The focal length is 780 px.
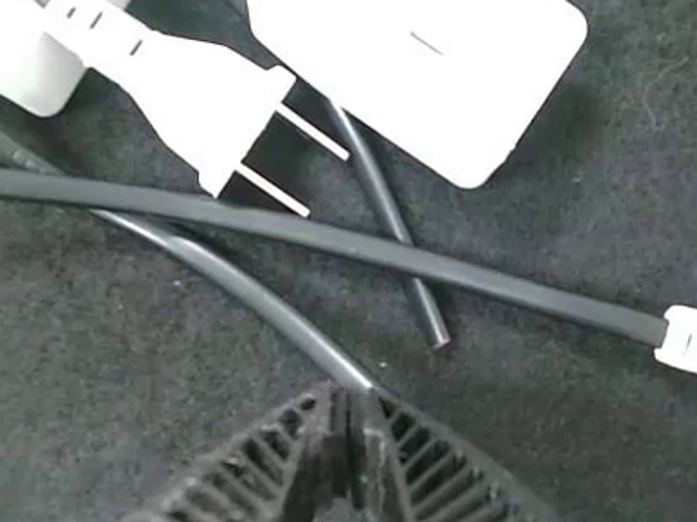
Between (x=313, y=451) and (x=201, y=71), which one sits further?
(x=201, y=71)

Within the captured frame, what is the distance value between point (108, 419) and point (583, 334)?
8.6 cm

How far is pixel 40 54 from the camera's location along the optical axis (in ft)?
0.446

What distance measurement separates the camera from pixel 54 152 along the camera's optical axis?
14.9 centimetres

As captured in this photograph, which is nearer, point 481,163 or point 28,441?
point 481,163

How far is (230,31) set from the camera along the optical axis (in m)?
0.147

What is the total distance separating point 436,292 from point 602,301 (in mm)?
28

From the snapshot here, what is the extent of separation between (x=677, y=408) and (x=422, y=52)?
0.239ft

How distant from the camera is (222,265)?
139 mm

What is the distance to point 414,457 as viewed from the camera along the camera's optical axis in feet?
0.354

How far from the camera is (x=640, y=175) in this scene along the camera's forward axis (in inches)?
5.33

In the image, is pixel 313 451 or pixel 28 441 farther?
pixel 28 441

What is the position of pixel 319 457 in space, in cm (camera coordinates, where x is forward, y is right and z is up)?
(11.4, -0.4, -2.9)

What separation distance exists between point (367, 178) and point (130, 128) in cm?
4.5

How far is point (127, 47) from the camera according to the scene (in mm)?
132

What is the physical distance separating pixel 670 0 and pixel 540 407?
75mm

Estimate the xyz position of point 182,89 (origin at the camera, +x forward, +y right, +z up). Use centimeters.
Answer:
(13.3, -2.7, 2.8)

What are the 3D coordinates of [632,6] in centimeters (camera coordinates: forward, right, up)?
(13.9, 5.0, 4.5)

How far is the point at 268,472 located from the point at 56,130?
0.080 meters

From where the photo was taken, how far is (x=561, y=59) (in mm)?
121

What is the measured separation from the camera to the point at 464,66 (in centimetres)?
12.1
